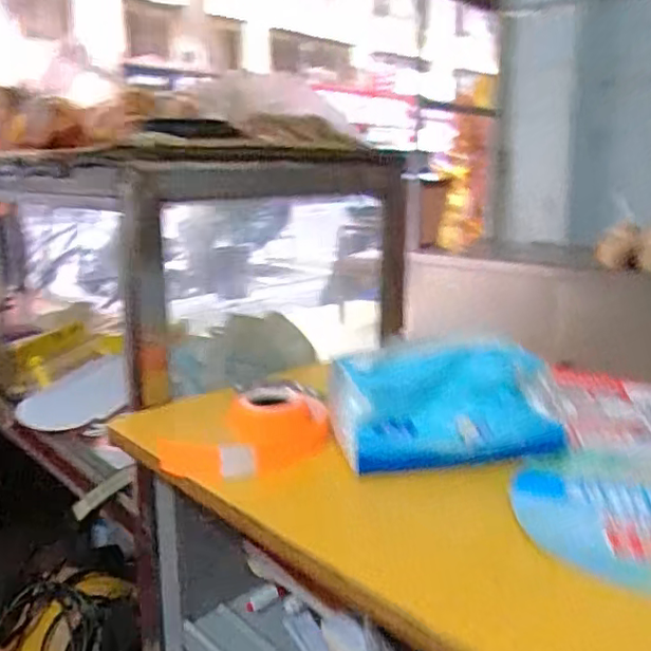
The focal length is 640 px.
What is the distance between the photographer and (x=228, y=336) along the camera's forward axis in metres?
0.75

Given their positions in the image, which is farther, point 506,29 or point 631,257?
point 506,29

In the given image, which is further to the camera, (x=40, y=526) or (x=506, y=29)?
(x=506, y=29)

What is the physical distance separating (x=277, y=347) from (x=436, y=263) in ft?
7.06

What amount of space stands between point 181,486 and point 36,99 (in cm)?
75.3

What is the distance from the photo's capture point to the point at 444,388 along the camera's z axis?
0.46 meters

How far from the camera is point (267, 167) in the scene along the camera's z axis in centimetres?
64.0

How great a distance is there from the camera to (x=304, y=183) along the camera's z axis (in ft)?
2.26

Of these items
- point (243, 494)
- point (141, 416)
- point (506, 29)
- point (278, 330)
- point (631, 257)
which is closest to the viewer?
point (243, 494)

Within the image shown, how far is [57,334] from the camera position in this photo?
103.8 centimetres

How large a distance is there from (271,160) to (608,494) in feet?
1.37

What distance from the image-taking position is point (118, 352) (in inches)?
37.45

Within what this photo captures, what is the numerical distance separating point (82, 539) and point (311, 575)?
1.22 m

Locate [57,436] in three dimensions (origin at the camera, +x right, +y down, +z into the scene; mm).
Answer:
(-327, 136, 781)

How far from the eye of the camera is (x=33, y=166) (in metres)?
0.68

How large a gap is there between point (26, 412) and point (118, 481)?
264 mm

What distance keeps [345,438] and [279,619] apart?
0.23 metres

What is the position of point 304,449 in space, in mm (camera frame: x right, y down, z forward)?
(-15, 93, 479)

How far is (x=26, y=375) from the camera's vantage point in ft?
3.13

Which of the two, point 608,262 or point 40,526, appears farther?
point 608,262

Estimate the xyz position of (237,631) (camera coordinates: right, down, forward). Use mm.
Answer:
(-76, 265, 554)

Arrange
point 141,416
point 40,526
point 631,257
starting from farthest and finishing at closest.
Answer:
point 631,257 → point 40,526 → point 141,416

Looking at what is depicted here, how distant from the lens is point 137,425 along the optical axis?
1.710 ft
